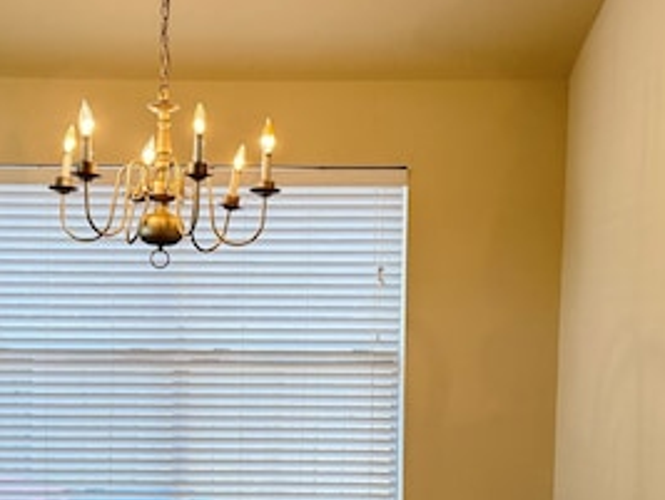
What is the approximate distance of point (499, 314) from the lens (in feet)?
10.6

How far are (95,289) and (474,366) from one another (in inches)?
61.2

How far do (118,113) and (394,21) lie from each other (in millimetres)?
1080

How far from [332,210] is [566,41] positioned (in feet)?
3.38

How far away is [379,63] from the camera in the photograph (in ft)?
10.5

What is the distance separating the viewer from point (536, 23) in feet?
10.3

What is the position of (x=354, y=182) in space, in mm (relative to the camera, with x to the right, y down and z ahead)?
(67, -248, 3209)

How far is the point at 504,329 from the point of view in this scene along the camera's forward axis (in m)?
3.21

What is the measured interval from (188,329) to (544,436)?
1.50m

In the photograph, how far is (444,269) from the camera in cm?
321

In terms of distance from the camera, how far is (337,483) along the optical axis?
3.09m

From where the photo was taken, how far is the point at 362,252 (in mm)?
3209

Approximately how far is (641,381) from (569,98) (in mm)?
1236

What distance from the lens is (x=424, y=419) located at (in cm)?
312

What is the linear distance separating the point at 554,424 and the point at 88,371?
1.89 meters

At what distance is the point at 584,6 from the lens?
10.2 feet

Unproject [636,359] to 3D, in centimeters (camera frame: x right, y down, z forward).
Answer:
(96, 38, 268)

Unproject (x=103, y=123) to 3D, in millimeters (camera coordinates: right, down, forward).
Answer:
(-915, -494, 3044)
